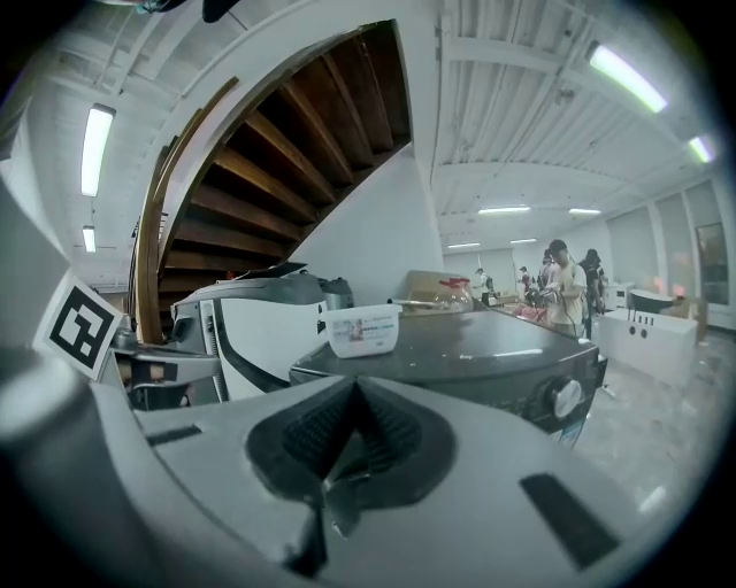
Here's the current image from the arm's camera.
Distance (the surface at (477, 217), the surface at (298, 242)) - 3.93 metres
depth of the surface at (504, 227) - 3.50 metres
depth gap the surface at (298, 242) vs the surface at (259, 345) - 1.29 metres
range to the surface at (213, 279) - 1.37 metres
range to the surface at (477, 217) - 3.36 metres
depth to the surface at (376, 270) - 1.71 metres
